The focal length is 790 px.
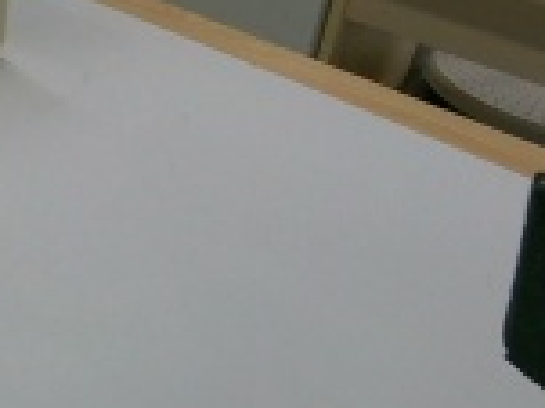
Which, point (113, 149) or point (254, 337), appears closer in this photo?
point (254, 337)

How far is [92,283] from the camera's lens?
0.880 feet

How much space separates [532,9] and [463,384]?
1260mm

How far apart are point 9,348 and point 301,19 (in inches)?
55.85

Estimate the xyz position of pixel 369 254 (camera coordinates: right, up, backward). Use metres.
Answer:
(0.036, -0.019, -0.326)

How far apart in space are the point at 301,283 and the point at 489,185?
0.14 metres

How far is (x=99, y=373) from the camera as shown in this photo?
234mm

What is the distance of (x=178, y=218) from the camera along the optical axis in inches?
12.46

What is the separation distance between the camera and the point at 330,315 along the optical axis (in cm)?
28.7

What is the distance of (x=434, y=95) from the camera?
2.09 m

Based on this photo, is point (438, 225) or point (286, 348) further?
point (438, 225)

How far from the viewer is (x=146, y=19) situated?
547 mm

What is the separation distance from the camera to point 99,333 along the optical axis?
0.25 metres

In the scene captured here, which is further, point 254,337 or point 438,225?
point 438,225

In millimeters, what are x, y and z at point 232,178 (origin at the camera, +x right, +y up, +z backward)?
(-19, 11, -352)

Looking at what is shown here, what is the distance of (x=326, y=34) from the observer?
1.60m

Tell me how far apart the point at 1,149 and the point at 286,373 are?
0.520 ft

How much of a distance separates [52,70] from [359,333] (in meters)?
0.22

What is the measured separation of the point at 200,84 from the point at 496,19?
3.717 feet

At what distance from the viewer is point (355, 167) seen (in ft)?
1.27

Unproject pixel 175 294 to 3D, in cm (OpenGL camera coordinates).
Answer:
(-3.5, -3.1, -27.5)
